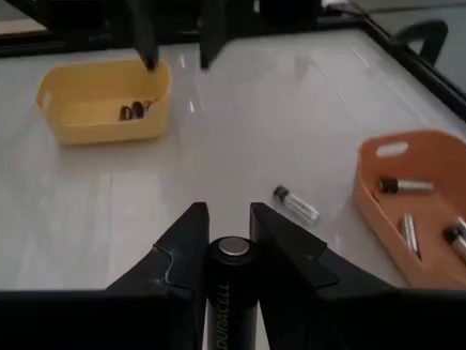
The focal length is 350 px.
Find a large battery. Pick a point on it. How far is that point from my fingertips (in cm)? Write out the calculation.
Where the fingertips would meet: at (227, 219), depth ~ 10.9 cm
Large battery: at (226, 275), depth ~ 8.2 cm
Ahead = object depth - fingertip depth = 8.2 - 10.9 = -2.7 cm
Right of the fingertips ~ -0.3 cm
Down from the fingertips ~ 0.9 cm
Distance = sqrt(ahead**2 + right**2 + down**2) = sqrt((-2.7)**2 + (-0.3)**2 + 0.9**2) = 2.9 cm
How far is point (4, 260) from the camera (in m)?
0.311
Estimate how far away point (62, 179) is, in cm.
38.2
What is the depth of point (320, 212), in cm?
33.6
